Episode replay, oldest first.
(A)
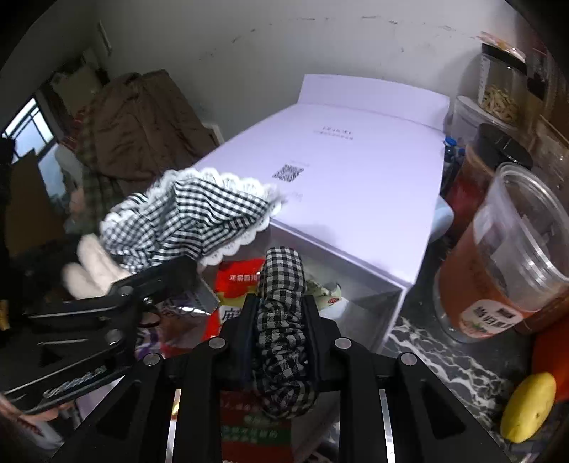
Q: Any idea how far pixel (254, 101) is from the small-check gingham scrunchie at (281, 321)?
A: 0.517 m
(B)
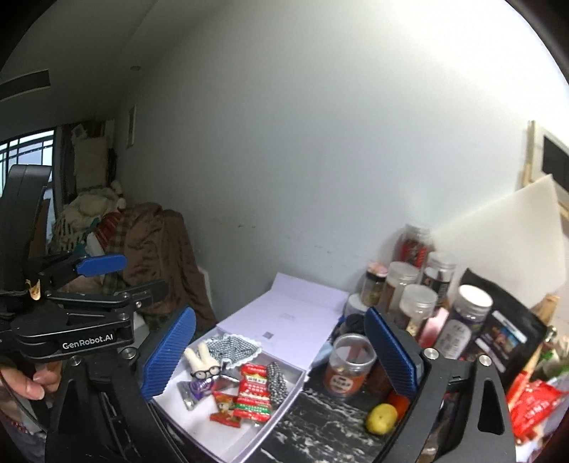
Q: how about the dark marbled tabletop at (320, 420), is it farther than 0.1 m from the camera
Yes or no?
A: yes
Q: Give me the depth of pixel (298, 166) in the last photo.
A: 0.561 m
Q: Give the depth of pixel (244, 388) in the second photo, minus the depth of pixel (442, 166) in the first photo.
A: 0.163 m
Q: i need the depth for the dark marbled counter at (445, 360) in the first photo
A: 0.114 m
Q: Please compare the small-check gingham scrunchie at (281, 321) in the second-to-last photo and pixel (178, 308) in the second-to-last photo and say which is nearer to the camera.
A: the small-check gingham scrunchie at (281, 321) in the second-to-last photo
